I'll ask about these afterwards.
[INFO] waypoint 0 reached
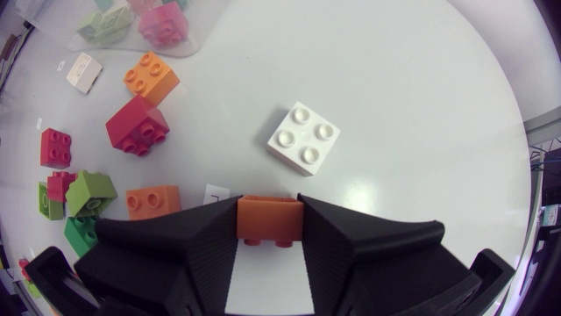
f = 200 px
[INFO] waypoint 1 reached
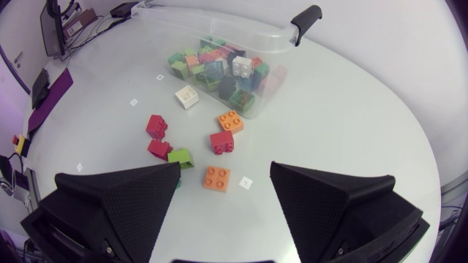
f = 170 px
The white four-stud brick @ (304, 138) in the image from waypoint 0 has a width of 0.031 m.
